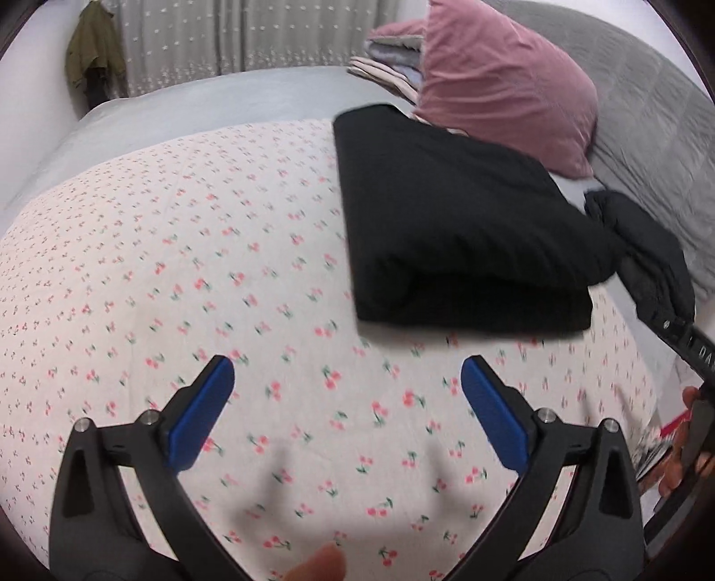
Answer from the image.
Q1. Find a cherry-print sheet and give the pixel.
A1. x=178, y=268

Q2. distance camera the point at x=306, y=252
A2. Seen from the camera, the point at x=306, y=252 lies at a depth of 27 cm.

